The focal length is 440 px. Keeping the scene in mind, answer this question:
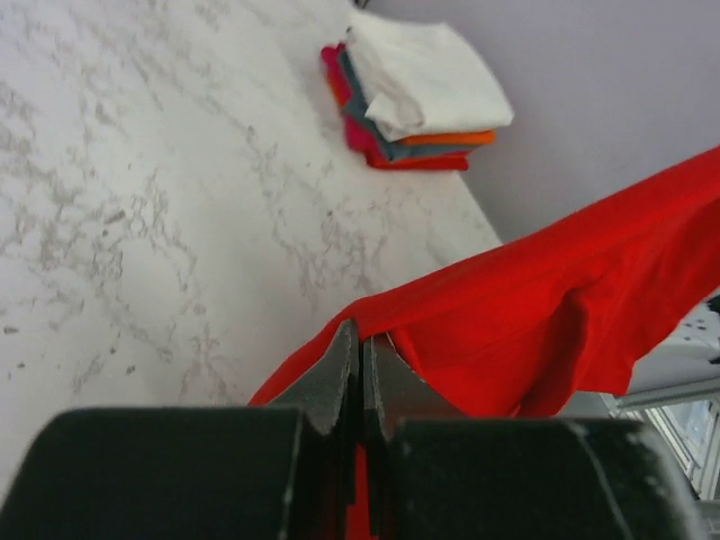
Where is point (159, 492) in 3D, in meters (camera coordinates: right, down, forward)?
(-0.014, 0.015, 0.030)

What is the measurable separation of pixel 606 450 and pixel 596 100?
0.854 meters

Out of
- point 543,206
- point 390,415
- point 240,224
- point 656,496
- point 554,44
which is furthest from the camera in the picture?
point 543,206

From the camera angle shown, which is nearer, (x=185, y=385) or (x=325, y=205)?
(x=185, y=385)

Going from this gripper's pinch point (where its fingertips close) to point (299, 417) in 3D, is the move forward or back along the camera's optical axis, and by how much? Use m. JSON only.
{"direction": "back", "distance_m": 0.111}

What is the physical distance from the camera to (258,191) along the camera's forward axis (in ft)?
1.964

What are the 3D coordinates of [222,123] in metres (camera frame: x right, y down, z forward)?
(-0.201, -0.207, 0.611)

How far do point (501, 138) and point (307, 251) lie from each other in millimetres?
503

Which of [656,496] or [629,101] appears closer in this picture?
[656,496]

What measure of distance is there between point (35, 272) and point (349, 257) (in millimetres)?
370

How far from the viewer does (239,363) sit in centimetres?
49.2

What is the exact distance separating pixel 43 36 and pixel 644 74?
834 millimetres

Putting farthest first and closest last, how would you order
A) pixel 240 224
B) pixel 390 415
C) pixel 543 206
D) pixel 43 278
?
pixel 543 206 → pixel 240 224 → pixel 43 278 → pixel 390 415

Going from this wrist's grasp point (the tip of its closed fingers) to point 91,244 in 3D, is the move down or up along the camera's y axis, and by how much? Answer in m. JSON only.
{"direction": "up", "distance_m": 0.047}

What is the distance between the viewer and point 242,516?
0.095 ft

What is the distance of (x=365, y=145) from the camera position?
0.714 meters

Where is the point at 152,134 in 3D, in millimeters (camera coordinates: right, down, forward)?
(-266, -170, 543)

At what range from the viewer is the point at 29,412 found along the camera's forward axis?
0.374 m

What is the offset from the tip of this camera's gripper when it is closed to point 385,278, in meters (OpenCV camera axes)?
(0.030, -0.008, 0.516)

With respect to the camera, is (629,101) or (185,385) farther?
(629,101)

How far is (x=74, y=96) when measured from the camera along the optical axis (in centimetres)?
50.7

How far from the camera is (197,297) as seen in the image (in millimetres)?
495

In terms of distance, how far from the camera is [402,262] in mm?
698

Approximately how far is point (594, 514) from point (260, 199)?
59.8 cm

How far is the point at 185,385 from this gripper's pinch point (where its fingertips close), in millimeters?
367

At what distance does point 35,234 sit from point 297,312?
286 millimetres

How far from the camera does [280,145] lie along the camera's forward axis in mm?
653
